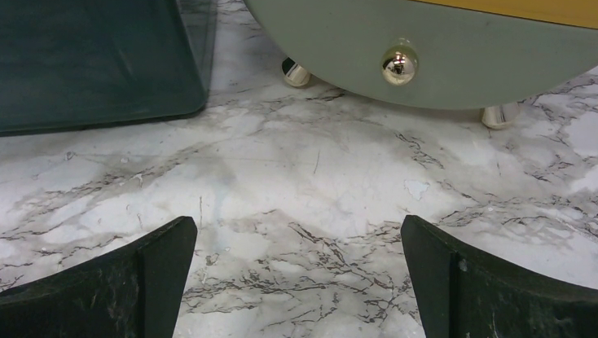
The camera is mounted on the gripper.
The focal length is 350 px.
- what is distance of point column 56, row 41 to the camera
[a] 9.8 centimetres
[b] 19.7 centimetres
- [b] 19.7 centimetres
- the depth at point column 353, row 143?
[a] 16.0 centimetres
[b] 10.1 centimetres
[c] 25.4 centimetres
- [c] 25.4 centimetres
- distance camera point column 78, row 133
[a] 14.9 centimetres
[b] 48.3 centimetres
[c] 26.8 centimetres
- [c] 26.8 centimetres
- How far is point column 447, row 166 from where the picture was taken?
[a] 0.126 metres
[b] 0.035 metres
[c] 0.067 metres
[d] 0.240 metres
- [d] 0.240 metres
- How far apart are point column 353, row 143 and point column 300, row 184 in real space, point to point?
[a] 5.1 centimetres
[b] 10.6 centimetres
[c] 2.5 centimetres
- [a] 5.1 centimetres
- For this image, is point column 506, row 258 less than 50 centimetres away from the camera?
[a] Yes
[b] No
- [a] Yes
